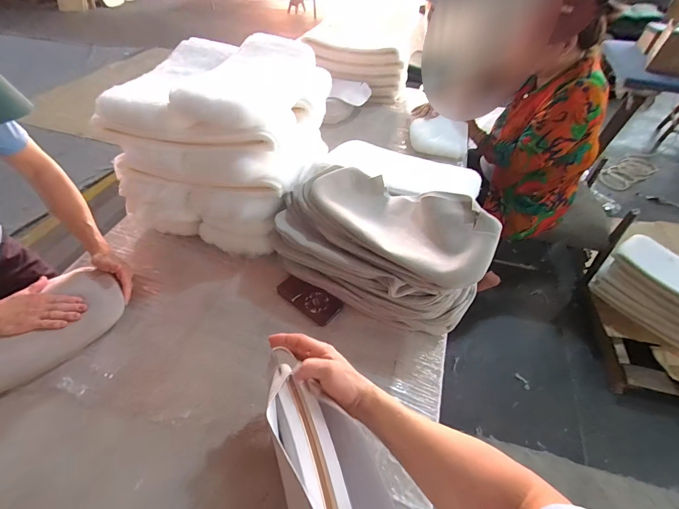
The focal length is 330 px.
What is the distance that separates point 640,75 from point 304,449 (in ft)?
7.825

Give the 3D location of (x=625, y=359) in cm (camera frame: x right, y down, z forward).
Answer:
(119.6, 44.0, 138.2)

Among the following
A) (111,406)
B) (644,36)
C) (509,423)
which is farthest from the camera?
(644,36)

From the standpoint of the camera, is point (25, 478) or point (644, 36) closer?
point (25, 478)

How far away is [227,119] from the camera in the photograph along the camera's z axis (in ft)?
2.329

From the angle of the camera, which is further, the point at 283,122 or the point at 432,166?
the point at 432,166

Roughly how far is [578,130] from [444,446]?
3.877 ft

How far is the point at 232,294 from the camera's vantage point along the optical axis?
2.704ft

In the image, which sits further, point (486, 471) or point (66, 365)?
point (66, 365)

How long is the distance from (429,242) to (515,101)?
93.0 cm

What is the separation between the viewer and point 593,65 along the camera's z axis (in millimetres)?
1054

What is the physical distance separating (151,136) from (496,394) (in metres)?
1.576

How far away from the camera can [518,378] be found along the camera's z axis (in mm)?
1447

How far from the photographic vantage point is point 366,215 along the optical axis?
794 mm

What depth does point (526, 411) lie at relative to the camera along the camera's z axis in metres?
1.400

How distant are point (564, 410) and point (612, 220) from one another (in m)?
1.522

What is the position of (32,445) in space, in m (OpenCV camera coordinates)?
(-0.557, 0.345, 0.598)

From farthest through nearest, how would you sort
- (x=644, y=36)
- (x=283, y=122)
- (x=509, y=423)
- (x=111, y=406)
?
(x=644, y=36)
(x=509, y=423)
(x=283, y=122)
(x=111, y=406)

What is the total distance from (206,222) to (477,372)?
1.300 metres

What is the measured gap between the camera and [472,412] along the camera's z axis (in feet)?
4.684

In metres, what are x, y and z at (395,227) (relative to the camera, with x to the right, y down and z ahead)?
(0.134, -0.064, 0.787)

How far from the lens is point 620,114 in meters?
1.893

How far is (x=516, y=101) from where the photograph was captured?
50.64 inches
